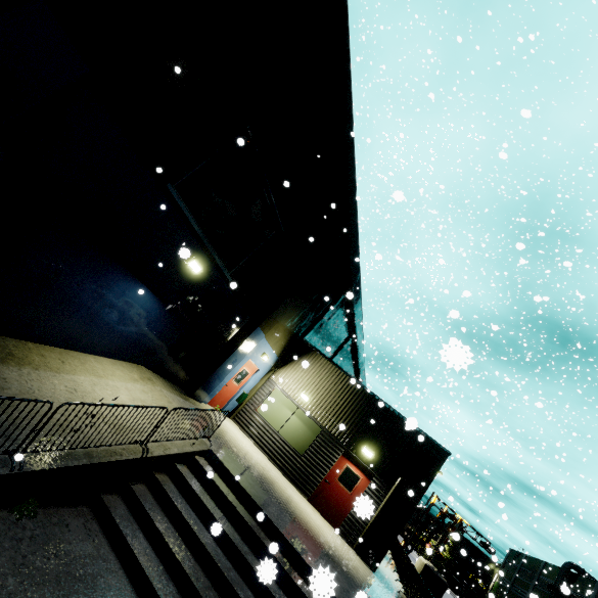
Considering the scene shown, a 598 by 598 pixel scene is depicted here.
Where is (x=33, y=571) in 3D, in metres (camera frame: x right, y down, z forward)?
(-3.20, 3.32, 4.05)

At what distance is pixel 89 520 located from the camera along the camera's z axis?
18.0ft

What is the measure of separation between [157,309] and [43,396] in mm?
3671

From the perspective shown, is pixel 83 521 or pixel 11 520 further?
pixel 83 521

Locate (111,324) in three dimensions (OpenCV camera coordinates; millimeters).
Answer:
(-4743, 689, 8455)

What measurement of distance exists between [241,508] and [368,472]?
7620mm

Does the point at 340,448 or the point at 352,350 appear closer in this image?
the point at 340,448

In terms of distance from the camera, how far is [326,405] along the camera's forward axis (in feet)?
48.7

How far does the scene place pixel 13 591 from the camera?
3701 millimetres

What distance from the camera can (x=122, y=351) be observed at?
914 centimetres

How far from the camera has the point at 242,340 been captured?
41.2ft

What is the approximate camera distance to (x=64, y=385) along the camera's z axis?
664 cm

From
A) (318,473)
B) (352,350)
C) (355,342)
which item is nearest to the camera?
(318,473)

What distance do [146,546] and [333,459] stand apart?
9368 millimetres

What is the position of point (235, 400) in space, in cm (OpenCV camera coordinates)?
(-286, 469, 1503)

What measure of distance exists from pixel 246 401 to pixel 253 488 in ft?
24.0

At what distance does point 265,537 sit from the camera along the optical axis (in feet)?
22.9

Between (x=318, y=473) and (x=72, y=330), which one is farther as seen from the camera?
(x=318, y=473)

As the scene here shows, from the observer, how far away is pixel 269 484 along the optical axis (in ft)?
33.5

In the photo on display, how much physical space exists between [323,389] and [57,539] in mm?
11500

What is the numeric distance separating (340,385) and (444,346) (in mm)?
13849

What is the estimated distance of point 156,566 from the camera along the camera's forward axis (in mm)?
5383

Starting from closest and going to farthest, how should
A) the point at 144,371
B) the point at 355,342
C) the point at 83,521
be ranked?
the point at 83,521
the point at 144,371
the point at 355,342
